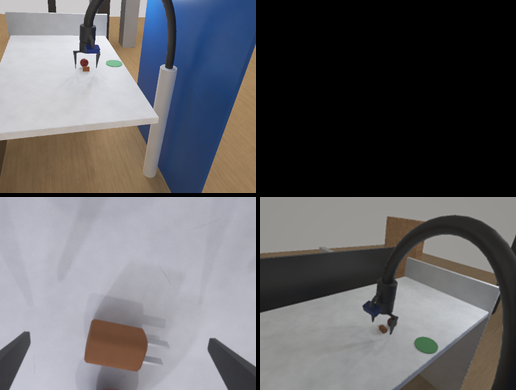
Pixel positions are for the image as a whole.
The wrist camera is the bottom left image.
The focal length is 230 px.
Comparing the surface at (x=30, y=269) with the surface at (x=188, y=344), the nearer to the camera is the surface at (x=30, y=269).
The straight-line distance between the surface at (x=123, y=330) and the charger seen at (x=120, y=346) is 1 centimetre.
For the charger seen at (x=120, y=346) versus the surface at (x=249, y=361), closer to the camera is the charger seen at (x=120, y=346).
The surface at (x=94, y=241) and the surface at (x=42, y=324) sit about 6 centimetres from each other.
The surface at (x=42, y=324) lies at roughly 14 centimetres from the camera.
The straight-line distance between the surface at (x=80, y=246) and the surface at (x=249, y=361) is 14 centimetres.
